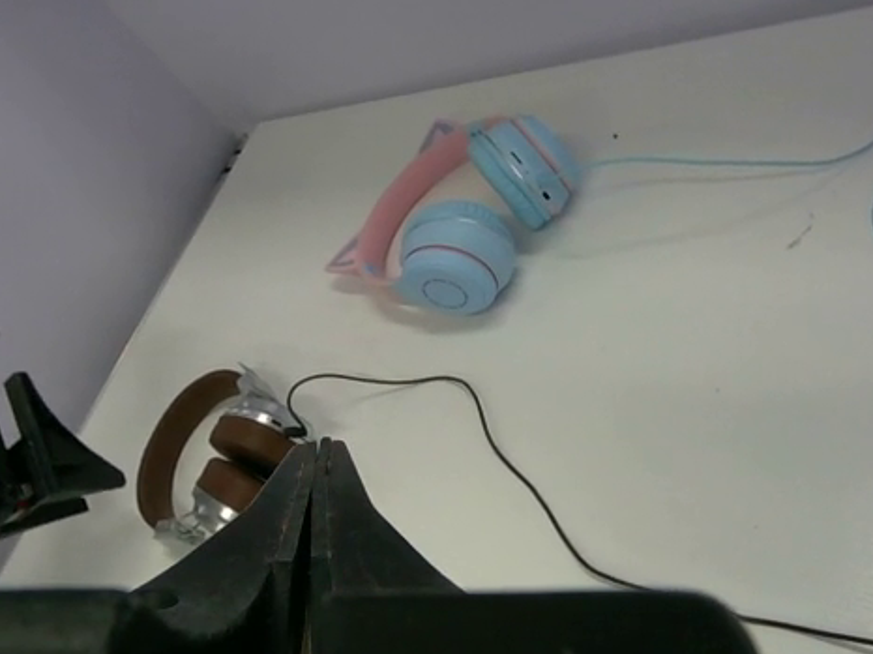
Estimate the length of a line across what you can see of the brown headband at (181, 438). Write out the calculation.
Physical size ≈ 13.8 cm
Edges: (141, 514), (217, 372)
Size in pixels = √((217 - 141)² + (514 - 372)²) = 161 px
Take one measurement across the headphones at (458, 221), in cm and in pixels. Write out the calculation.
Physical size ≈ 15.6 cm
Edges: (401, 297), (537, 118)
Size in pixels = √((537 - 401)² + (297 - 118)²) = 225 px
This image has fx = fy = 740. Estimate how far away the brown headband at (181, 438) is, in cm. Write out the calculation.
Distance = focal length × physical size / size in pixels = 740 × 13.8 / 161 = 63.4 cm
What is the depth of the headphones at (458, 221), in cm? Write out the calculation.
Distance = focal length × physical size / size in pixels = 740 × 15.6 / 225 = 51.3 cm
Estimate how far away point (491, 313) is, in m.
0.537
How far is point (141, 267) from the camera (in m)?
0.910
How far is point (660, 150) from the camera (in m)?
0.520
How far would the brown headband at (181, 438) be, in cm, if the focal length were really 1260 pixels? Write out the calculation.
Distance = focal length × physical size / size in pixels = 1260 × 13.8 / 161 = 108.0 cm
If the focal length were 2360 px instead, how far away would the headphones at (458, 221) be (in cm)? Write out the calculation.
Distance = focal length × physical size / size in pixels = 2360 × 15.6 / 225 = 163.6 cm
